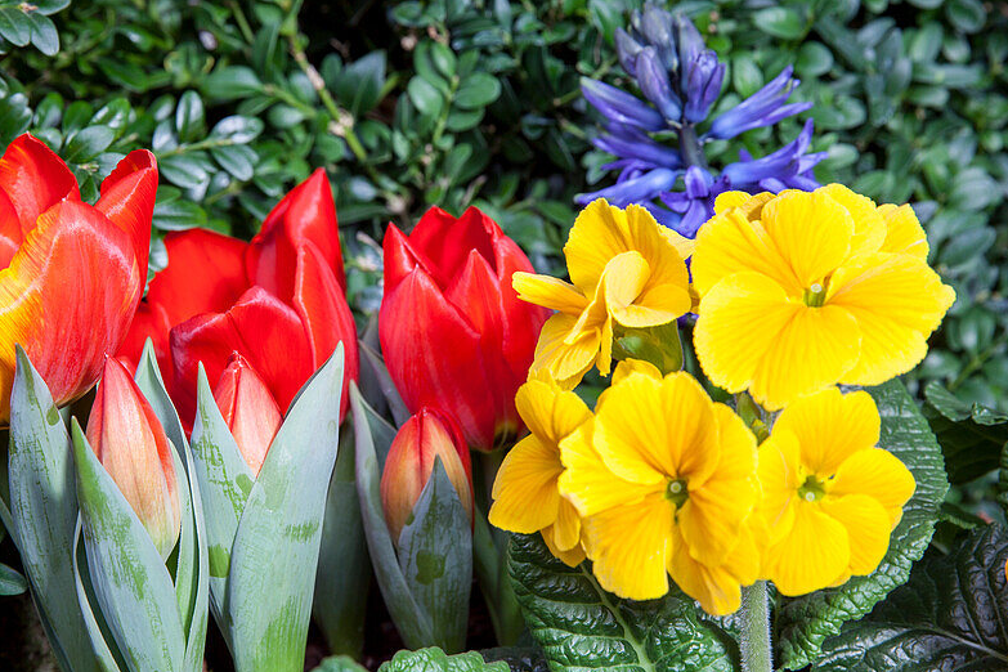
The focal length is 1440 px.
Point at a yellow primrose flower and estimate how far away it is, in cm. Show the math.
Pixel: (812, 294)
Edges: (699, 310), (935, 276)
Size in the image = sqrt((935 - 699)^2 + (310 - 276)^2) = 238 px
Real size ≈ 4.1 cm
Distance from the camera = focal length * real size / size in the image = 1440 * 4.1 / 238 = 24.8 cm
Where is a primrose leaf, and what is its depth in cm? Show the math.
Pixel: (903, 540)
Edges: (801, 667), (928, 426)
Size in the image = sqrt((928 - 801)^2 + (667 - 426)^2) = 272 px
Real size ≈ 5.6 cm
Distance from the camera = focal length * real size / size in the image = 1440 * 5.6 / 272 = 29.6 cm
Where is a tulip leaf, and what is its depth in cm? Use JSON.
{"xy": [282, 551], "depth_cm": 29.2}
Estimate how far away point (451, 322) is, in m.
0.298
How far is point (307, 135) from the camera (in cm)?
42.6
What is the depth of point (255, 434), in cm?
29.5
